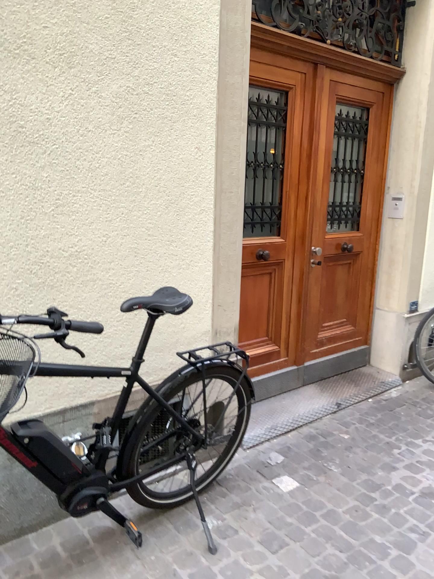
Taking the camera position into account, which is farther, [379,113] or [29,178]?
[379,113]

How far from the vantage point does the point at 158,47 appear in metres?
1.99

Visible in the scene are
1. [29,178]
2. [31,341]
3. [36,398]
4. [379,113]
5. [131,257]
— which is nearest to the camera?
[31,341]

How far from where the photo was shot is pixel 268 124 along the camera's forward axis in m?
2.88

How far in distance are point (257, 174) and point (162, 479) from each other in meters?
1.77

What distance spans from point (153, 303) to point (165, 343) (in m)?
0.63

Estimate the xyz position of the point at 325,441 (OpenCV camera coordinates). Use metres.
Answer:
(0.62, 0.89, 2.81)

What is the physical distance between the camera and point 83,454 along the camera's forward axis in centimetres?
177

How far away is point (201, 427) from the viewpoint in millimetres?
2287

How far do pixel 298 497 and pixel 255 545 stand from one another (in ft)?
1.30

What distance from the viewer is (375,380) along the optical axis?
3.59 m

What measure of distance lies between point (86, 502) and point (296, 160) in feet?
7.33

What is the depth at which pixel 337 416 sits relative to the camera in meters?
3.11

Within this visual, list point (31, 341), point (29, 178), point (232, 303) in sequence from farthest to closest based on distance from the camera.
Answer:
1. point (232, 303)
2. point (29, 178)
3. point (31, 341)

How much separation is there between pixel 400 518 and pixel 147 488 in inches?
44.9

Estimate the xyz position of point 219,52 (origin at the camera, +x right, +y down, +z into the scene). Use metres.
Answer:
(0.01, -1.06, 2.19)

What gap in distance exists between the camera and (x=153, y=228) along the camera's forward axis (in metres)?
2.13

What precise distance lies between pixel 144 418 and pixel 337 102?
93.7 inches

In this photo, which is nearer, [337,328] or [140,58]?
[140,58]

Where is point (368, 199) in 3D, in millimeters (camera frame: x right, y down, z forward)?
(1106, -652, 3564)

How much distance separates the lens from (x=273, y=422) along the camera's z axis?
2.88 m

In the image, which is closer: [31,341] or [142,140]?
[31,341]

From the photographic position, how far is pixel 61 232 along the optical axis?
187 centimetres
